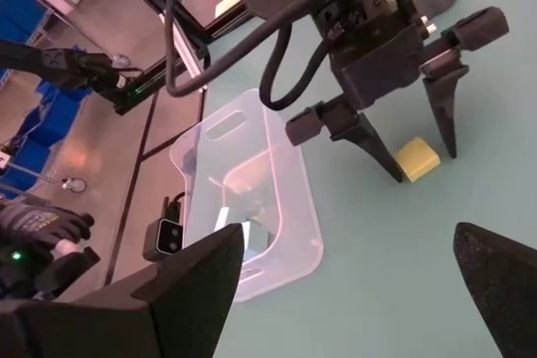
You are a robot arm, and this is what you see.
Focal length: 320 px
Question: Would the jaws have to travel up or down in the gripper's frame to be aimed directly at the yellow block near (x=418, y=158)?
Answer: down

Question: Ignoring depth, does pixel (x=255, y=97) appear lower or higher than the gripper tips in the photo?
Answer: higher

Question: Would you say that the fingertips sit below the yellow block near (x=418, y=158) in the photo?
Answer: yes

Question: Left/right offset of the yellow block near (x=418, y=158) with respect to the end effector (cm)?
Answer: right 7.8

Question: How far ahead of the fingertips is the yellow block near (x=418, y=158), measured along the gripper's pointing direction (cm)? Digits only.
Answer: 17.5

